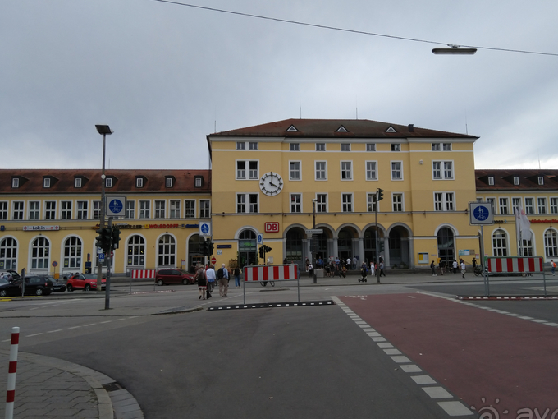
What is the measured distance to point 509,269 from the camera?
1820 centimetres

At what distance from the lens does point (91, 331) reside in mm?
13239

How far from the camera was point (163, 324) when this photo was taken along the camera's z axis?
1403cm

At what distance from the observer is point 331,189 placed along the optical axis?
1967 inches

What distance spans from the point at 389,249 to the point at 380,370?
45.3 meters

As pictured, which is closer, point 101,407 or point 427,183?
point 101,407

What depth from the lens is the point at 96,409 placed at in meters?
5.80

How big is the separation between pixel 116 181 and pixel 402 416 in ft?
187

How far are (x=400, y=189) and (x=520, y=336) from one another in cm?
4215

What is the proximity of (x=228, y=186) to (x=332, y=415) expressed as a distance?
43.7m

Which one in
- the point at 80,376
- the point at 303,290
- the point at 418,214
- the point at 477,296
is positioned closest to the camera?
the point at 80,376

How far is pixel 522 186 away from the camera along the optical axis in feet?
195

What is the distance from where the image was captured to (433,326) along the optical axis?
36.7 ft

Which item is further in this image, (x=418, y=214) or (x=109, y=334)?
(x=418, y=214)

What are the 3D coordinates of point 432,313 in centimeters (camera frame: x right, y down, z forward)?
(456, 307, 1367)

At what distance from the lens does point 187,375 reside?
299 inches

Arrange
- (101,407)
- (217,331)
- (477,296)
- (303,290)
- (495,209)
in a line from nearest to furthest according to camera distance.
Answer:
(101,407) → (217,331) → (477,296) → (303,290) → (495,209)

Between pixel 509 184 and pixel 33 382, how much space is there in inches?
2472

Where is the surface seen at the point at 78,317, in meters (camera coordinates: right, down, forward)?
(-7.35, 3.95, 17.51)

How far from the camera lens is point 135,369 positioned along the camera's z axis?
8275mm

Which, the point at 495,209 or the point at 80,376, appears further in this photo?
the point at 495,209

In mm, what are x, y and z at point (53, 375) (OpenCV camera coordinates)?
(-3596, 2652, 7672)

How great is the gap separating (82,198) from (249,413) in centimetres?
5395
